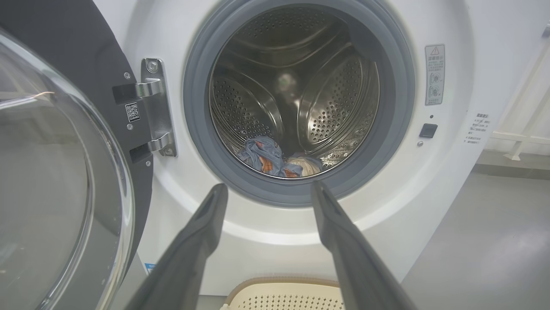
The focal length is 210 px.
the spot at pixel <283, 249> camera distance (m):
0.422
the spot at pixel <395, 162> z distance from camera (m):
0.353
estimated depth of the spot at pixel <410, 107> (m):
0.307
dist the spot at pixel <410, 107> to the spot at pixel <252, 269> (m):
0.423
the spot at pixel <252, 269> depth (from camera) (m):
0.449
